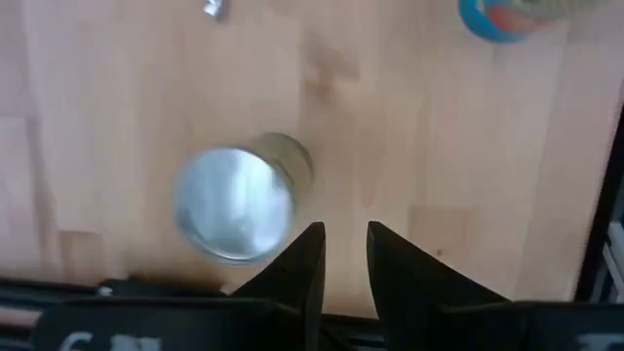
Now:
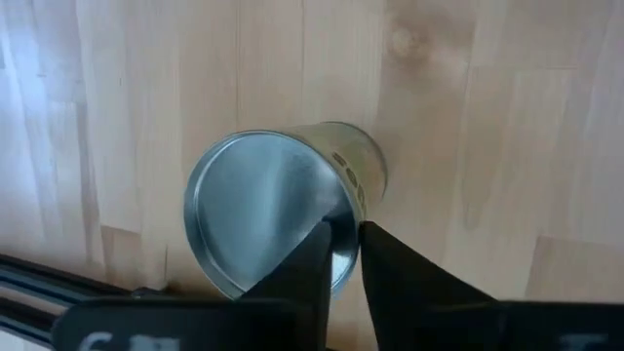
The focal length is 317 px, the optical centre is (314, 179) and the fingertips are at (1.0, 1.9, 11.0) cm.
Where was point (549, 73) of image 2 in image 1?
[408, 97]
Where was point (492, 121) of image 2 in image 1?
[377, 128]
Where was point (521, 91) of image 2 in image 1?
[392, 108]
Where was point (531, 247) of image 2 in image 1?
[406, 215]
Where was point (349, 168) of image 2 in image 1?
[286, 169]
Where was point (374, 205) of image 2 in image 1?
[305, 195]
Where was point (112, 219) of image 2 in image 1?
[70, 224]
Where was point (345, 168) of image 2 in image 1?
[284, 170]
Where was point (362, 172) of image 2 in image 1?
[294, 171]
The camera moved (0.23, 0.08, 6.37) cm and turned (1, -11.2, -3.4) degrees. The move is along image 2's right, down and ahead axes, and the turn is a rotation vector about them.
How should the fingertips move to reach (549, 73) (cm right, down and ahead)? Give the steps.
Match in image 1: (408, 97)
Lens distortion: small
Without the rotation = (408, 97) rotated by (-1, 11.2, 3.4) degrees = (485, 104)
Shift in x = 485 - 549 = -64 px
Pixels from centre = 485 - 314 = 171 px
Depth = (focal length × move right - pixels from centre × move ahead) / shift = (317 × 0.23 - 171 × 6.37) / (-64) = (72.91 - 1089.27) / (-64) = -1016.36 / (-64) = 15.9 cm
Right of the camera = (x - centre x) × depth / focal length = (549 - 314) × 15.9 / 317 = 11.8 cm
Down from the camera = (y - centre y) × depth / focal length = (73 - 179) × 15.9 / 317 = -5.3 cm
Offset = (right, down, depth) - fingertips = (11.8, -5.3, 15.9) - (1.0, 1.9, 11.0) = (10.8, -7.2, 4.9) cm
Would closing now pinch that exact spot? no
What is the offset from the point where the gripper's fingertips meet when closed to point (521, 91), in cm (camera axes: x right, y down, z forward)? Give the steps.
Match in image 1: (392, 108)
Lens distortion: small
Without the rotation = (392, 108) rotated by (-1, 11.2, 3.4) degrees = (466, 116)
Shift in x = 466 - 521 = -55 px
Pixels from centre = 466 - 314 = 152 px
Depth = (focal length × move right - pixels from centre × move ahead) / shift = (317 × 0.23 - 152 × 6.37) / (-55) = (72.91 - 968.24) / (-55) = -895.33 / (-55) = 16.3 cm
Right of the camera ≈ 10.8 cm
Down from the camera ≈ -4.6 cm
Offset = (right, down, depth) - fingertips = (10.8, -4.6, 16.3) - (1.0, 1.9, 11.0) = (9.8, -6.5, 5.3) cm
Would closing now pinch that exact spot? no
